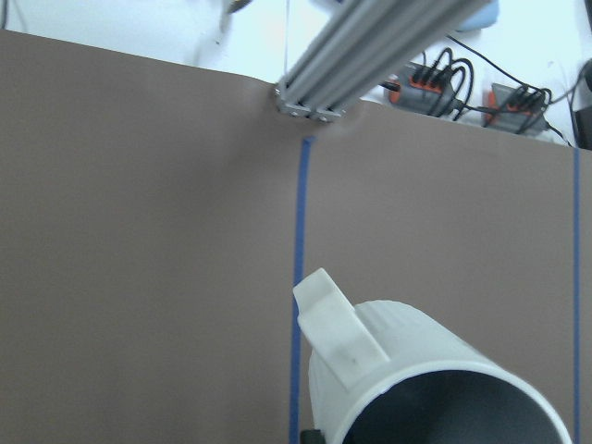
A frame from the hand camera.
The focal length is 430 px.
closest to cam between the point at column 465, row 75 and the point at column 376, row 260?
The point at column 376, row 260
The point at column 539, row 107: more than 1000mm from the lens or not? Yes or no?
No
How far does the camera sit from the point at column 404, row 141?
497mm
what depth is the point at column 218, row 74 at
422mm
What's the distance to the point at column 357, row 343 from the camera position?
146mm
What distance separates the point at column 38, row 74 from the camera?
367mm
